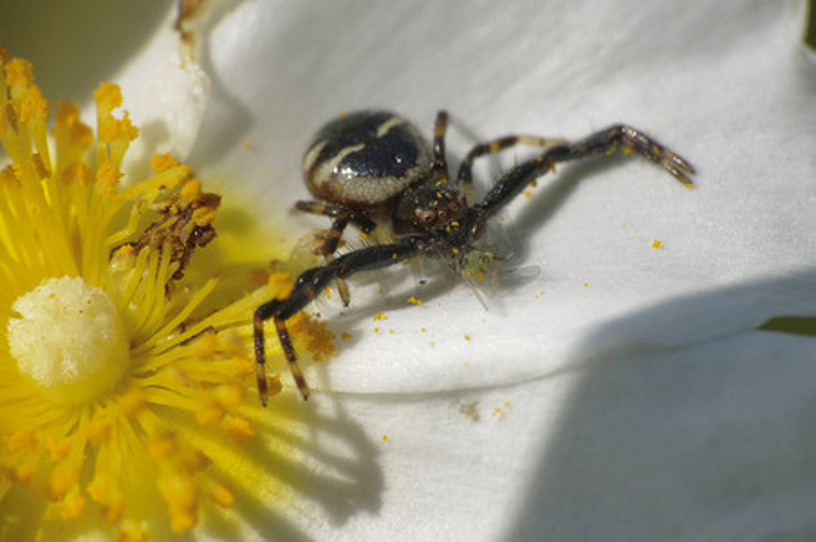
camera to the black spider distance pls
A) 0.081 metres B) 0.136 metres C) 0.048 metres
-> C
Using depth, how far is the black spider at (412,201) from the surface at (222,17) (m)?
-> 0.010 metres
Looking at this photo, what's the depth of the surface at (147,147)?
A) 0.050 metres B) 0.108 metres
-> A
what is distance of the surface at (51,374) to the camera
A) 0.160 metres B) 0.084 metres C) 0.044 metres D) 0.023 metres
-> C
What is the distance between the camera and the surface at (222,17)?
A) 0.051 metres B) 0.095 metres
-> A
